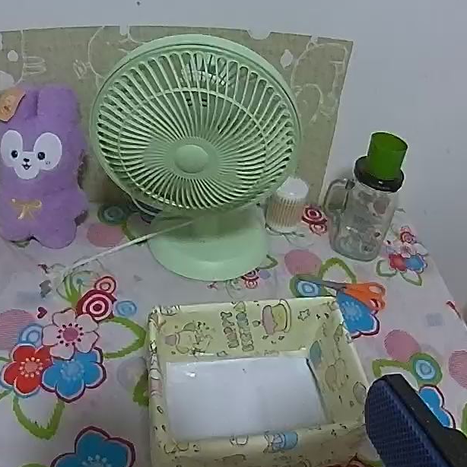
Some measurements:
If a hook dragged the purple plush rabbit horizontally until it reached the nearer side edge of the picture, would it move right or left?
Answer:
Left.
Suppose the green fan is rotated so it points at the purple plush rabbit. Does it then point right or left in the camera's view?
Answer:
Left.
